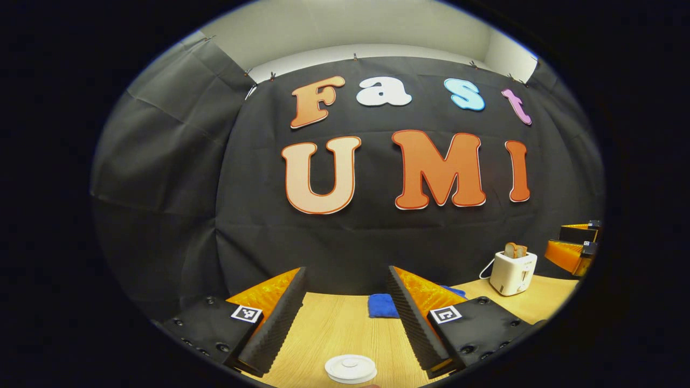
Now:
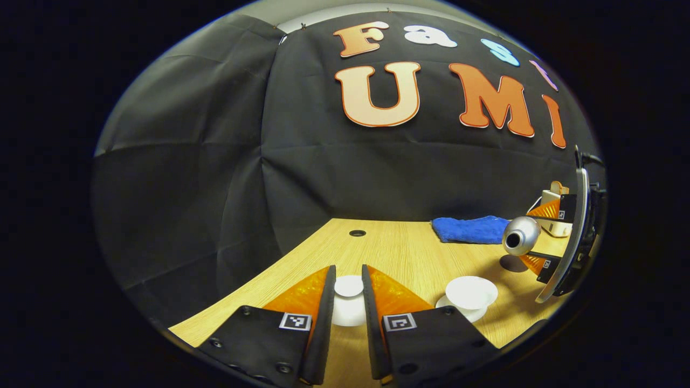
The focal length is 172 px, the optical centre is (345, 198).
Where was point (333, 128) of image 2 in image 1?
[278, 209]
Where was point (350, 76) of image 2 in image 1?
[294, 155]
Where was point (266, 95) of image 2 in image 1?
[223, 165]
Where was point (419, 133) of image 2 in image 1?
[353, 220]
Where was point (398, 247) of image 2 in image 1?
[324, 324]
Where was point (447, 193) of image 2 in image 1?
[382, 272]
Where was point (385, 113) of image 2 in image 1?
[321, 201]
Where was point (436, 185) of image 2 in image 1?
[371, 266]
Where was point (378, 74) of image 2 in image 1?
[320, 152]
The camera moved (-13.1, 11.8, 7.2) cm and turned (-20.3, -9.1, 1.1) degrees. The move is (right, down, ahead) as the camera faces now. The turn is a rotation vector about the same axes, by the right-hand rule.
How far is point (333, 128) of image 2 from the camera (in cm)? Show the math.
Same point in image 1: (278, 209)
Lens distortion: too large to triangulate
Depth by eye ≈ 60.5 cm
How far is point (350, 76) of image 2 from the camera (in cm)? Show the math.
Same point in image 1: (294, 155)
Lens distortion: too large to triangulate
Depth by eye ≈ 51.7 cm
